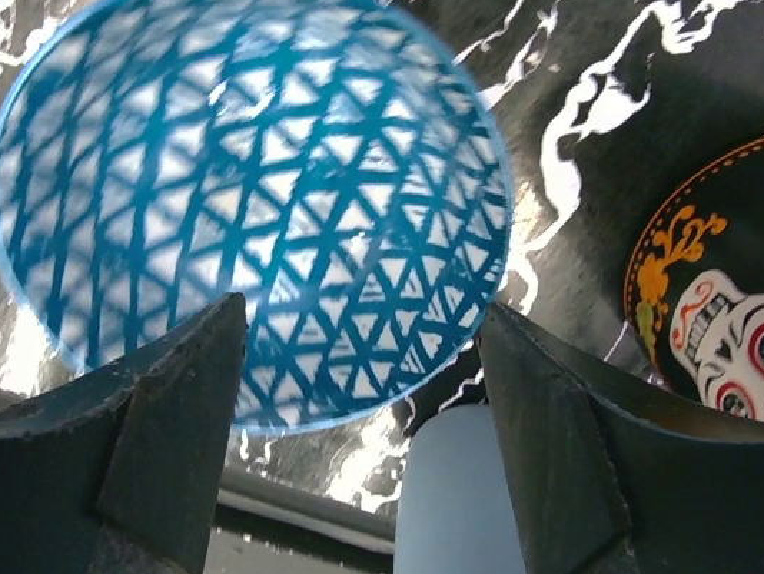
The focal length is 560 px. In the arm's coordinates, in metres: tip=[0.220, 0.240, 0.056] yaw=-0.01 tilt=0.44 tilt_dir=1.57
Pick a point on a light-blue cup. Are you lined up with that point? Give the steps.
Light-blue cup: at (451, 493)
Where the gripper would land: (360, 254)
Error right in the image: about 0.029 m
Error up in the image: about -0.073 m
Image right, in the arm's axes = (cos(yaw), sin(yaw)) = (cos(-0.01), sin(-0.01)) = (1.000, -0.010)
Image up, in the arm's axes = (-sin(yaw), cos(yaw)) = (0.010, 1.000)
Move = error right * image right + error up * image up = 0.029 * (1.000, -0.010) + (-0.073) * (0.010, 1.000) = (0.028, -0.073) m
Goal = tip + move = (0.220, 0.240) + (0.028, -0.073) = (0.248, 0.167) m
Distance to move = sqrt(0.028^2 + (-0.073)^2) = 0.078 m
Lined up (within 0.02 m)? 0.078 >= 0.02, so no
